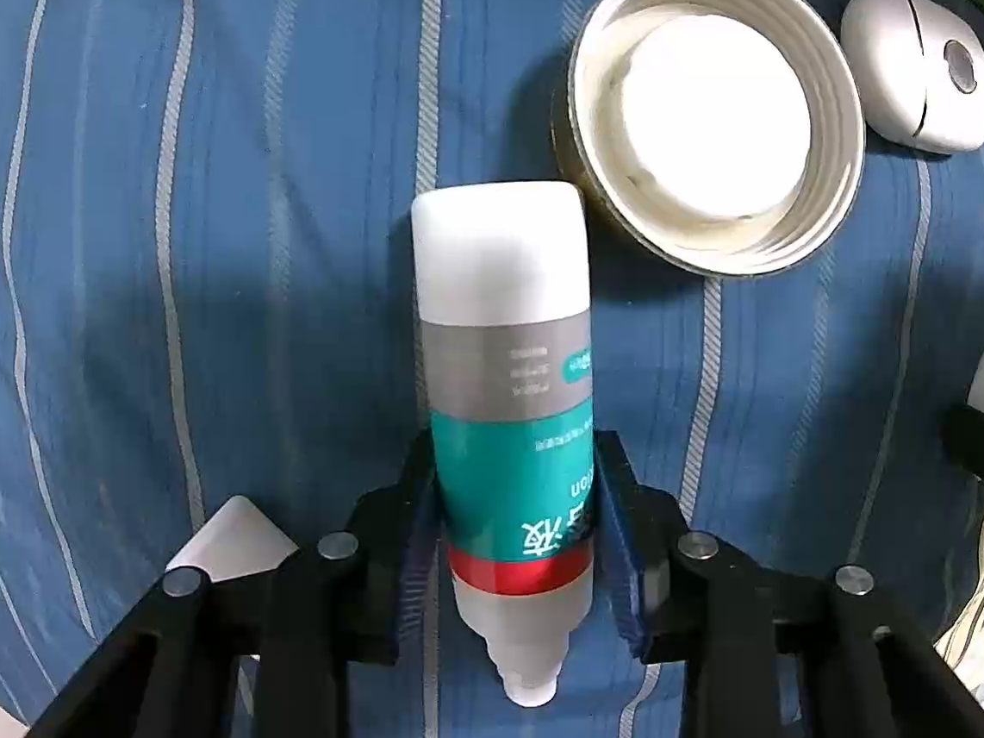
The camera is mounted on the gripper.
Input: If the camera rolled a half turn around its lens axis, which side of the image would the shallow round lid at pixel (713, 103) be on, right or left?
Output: left
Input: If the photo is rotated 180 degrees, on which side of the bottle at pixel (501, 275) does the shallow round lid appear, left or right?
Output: left
